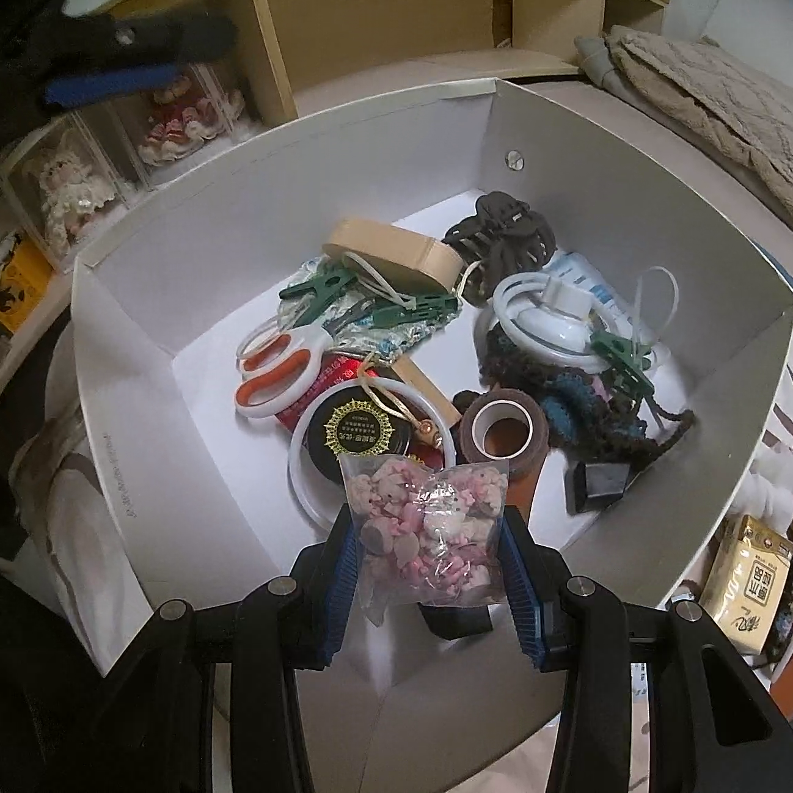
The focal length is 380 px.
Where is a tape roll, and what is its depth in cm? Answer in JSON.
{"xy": [504, 427], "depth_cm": 18.4}
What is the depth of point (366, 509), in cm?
10.5
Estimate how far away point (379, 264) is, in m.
0.208
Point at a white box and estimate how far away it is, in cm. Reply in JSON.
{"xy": [409, 711], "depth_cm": 11.9}
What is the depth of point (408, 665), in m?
0.164
